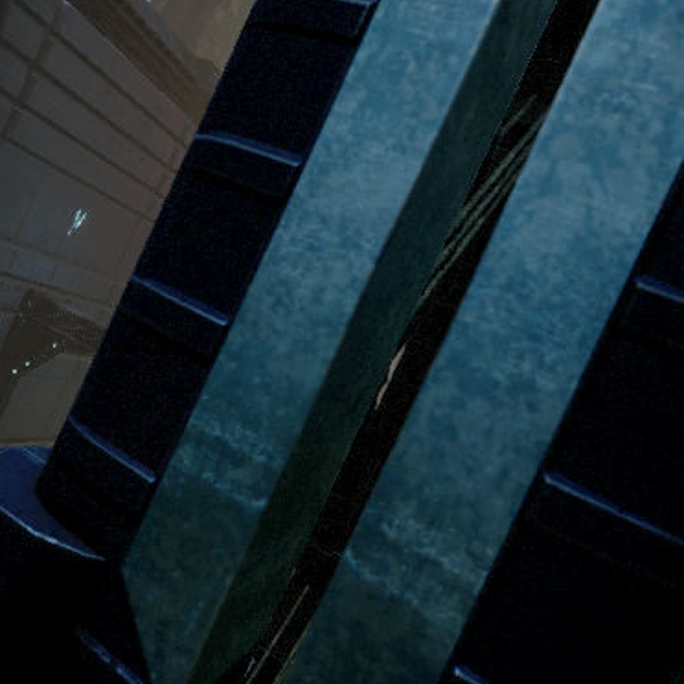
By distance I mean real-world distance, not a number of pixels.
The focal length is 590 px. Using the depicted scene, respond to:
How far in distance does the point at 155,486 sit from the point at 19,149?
16.4 metres

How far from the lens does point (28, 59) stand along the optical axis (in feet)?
43.9

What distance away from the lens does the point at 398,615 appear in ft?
2.35

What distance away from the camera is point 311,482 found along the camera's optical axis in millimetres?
934

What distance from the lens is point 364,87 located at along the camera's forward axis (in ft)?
2.68

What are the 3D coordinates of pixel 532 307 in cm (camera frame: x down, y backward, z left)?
(-4, -72, -23)

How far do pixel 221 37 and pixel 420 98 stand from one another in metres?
39.7

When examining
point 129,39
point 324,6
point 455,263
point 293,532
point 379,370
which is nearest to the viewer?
point 324,6

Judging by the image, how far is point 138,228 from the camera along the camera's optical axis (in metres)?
19.5

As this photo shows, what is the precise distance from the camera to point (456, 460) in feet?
2.37

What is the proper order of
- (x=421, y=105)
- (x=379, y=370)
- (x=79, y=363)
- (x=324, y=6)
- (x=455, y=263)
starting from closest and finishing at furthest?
(x=421, y=105)
(x=324, y=6)
(x=379, y=370)
(x=455, y=263)
(x=79, y=363)

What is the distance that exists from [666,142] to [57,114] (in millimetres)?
16884

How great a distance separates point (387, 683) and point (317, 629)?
10cm

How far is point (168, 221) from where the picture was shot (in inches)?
35.6

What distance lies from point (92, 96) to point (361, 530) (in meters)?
17.5

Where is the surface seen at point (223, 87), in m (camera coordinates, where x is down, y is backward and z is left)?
(-0.40, -0.92, 0.19)

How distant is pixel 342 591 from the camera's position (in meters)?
0.73

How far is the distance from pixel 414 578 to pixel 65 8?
16837 millimetres

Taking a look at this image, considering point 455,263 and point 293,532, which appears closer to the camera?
point 293,532

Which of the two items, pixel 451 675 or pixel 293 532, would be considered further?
pixel 293 532

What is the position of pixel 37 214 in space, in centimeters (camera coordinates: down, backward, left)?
(-349, -1556, 836)

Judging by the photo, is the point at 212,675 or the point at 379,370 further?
the point at 379,370

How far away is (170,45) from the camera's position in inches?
713
